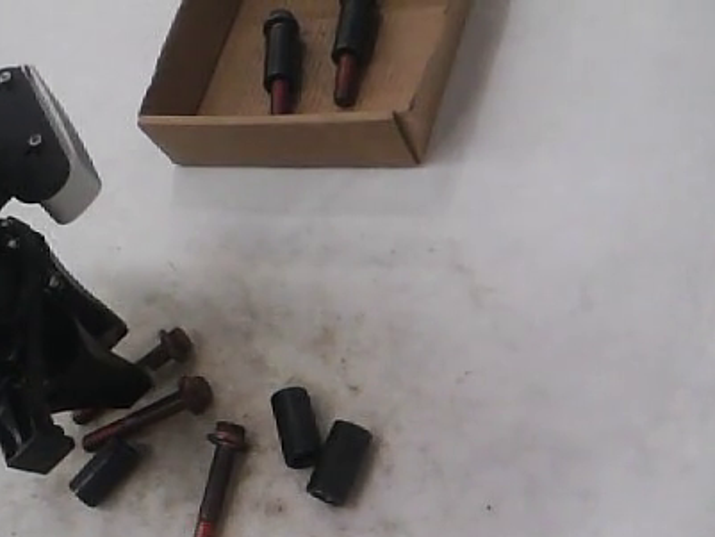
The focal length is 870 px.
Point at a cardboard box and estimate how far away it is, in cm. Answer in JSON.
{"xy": [284, 131], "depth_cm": 43.9}
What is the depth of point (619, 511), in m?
0.33
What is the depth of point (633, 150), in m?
0.39
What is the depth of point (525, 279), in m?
0.39
